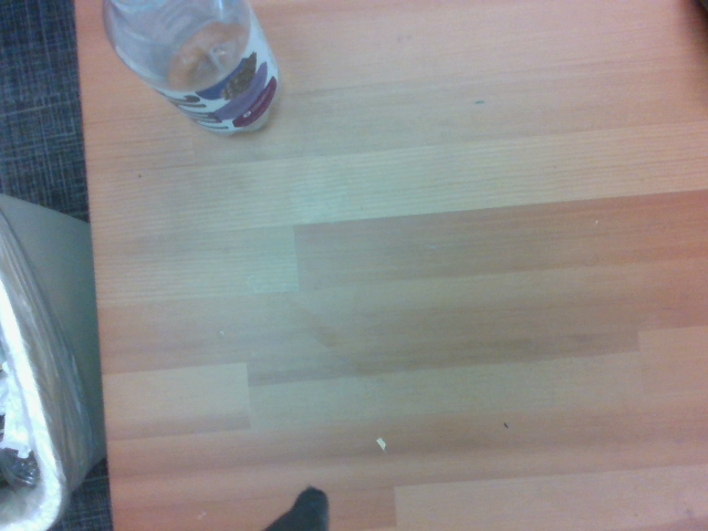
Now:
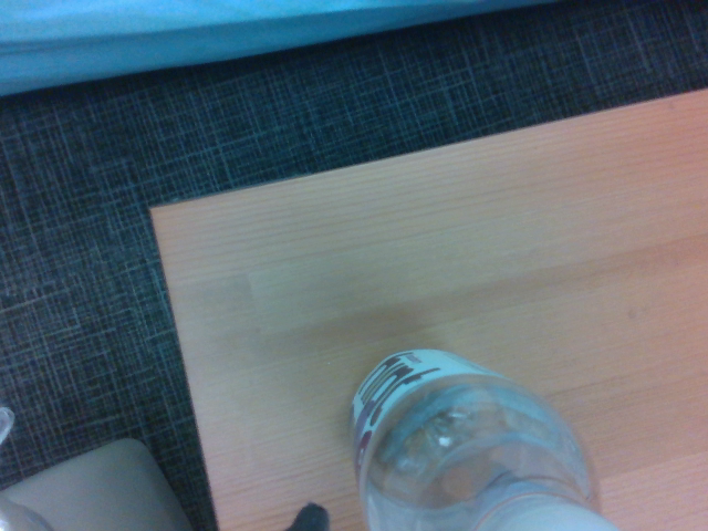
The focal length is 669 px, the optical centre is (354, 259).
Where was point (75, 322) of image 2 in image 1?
[71, 129]
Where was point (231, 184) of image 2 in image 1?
hidden
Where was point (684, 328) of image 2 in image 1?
[437, 55]
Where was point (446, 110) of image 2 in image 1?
out of view
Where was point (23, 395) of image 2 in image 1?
[23, 183]
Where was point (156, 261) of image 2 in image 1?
hidden
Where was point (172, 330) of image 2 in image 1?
hidden
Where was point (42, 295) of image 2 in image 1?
[48, 104]
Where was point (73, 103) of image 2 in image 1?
out of view
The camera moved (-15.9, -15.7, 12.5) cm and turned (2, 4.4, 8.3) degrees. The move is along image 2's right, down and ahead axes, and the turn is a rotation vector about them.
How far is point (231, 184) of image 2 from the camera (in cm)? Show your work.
In image 1: hidden, so can't triangulate
Depth by eye ≈ 80.9 cm
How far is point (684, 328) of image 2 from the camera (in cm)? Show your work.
In image 1: (437, 55)
Lens distortion: small
Corrected for the turn = (437, 55) rotated by (-2, -4.4, -8.3) degrees = (357, 75)
Shift in x = 357 - 684 = -327 px
Pixels from centre = 357 - 354 = 3 px
Depth = (focal length * move right - pixels from centre * move ahead) / shift = (669 * (-15.9) - 3 * 12.5) / (-327) = (-10637.1 - 37.5) / (-327) = -10674.6 / (-327) = 32.6 cm
